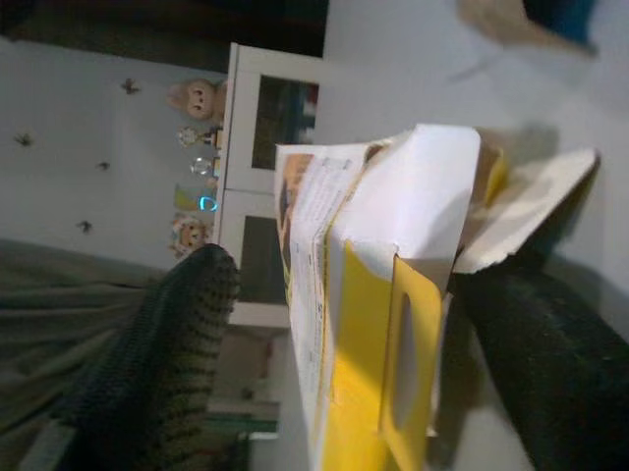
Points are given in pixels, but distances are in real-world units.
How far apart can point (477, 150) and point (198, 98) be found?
4.008 ft

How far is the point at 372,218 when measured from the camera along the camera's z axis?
0.104 metres

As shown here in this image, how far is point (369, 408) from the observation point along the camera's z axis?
106mm

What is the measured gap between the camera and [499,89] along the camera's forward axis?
0.108m

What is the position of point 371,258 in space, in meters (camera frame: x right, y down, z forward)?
(0.014, 0.006, 0.103)

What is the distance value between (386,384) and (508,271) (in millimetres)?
42

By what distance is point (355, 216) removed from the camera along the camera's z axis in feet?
0.370

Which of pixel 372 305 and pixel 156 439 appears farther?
pixel 372 305

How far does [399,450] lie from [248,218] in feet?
3.071

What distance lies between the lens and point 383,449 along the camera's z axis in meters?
0.106

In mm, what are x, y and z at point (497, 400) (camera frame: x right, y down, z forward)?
(45, 42, 99)

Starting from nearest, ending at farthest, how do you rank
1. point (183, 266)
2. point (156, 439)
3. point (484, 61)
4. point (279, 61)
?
point (156, 439), point (183, 266), point (484, 61), point (279, 61)

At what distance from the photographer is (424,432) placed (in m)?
0.087

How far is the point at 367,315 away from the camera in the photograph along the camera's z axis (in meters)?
0.107

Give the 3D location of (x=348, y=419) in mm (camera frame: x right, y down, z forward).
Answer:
(9, 53, 114)

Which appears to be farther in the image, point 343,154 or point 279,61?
point 279,61

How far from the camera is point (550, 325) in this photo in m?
0.068

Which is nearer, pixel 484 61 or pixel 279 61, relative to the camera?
pixel 484 61

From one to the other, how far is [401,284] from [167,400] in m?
0.055

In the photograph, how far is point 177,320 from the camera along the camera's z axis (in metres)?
0.072

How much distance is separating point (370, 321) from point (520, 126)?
0.062 metres

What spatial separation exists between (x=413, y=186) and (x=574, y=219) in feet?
0.111

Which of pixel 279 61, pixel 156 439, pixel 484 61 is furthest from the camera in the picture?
pixel 279 61
